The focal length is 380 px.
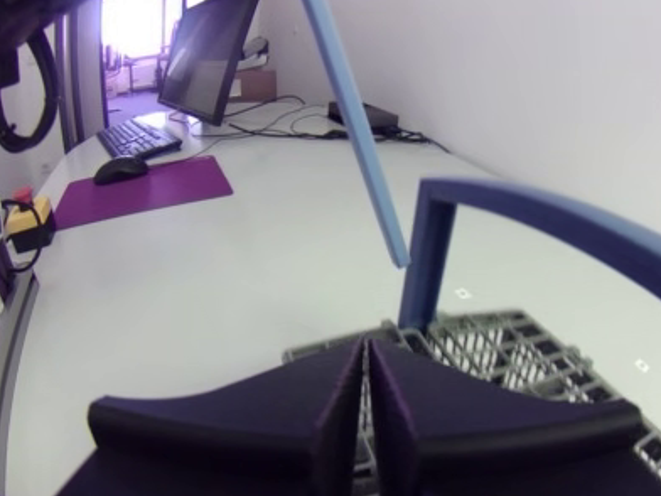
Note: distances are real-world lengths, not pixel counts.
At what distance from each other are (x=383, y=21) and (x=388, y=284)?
38.89 inches

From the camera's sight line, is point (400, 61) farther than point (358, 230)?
Yes

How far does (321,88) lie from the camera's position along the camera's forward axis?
1584 millimetres

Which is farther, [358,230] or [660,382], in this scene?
[358,230]

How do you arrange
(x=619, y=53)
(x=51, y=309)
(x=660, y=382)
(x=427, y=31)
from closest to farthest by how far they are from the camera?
(x=660, y=382)
(x=51, y=309)
(x=619, y=53)
(x=427, y=31)

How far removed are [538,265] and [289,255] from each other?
0.342 m

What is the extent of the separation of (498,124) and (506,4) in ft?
0.920

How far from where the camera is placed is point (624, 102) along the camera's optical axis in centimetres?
47.5

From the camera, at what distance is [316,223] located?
0.564 metres

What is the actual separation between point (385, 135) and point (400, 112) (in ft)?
0.476

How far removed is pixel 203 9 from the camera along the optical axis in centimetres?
98.5

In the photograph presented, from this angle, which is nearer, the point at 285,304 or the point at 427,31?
the point at 285,304

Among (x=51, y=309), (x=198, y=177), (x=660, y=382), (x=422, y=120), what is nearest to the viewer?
(x=660, y=382)

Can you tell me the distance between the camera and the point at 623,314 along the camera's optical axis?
381 mm

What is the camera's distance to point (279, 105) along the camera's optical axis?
137.7 cm

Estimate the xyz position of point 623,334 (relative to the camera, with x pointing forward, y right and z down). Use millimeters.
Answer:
(349, 343, 105)

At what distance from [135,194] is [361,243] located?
1.424 ft

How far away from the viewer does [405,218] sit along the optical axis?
0.588 m

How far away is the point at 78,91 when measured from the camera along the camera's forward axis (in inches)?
126.98

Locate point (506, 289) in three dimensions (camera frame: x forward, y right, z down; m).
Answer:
(0.432, 0.214, 0.051)

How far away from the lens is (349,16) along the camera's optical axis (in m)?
1.230

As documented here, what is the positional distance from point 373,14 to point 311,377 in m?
1.312

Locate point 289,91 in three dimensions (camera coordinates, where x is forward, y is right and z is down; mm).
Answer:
(1950, -237, -840)
